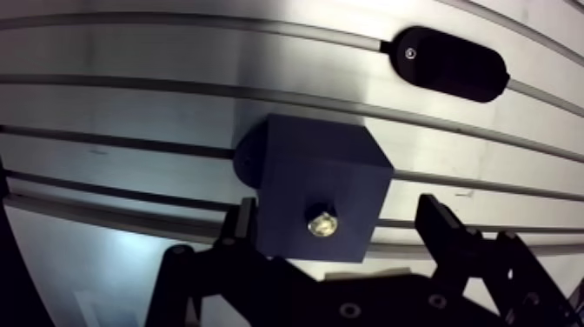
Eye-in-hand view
Query: Depth to the dark blue block, please.
[a] 6 centimetres [b] 18 centimetres [c] 11 centimetres [d] 31 centimetres
Result: b
Query: How wide does the hand have to open to take the dark blue block?
[a] 3 centimetres [b] 8 centimetres
Result: b
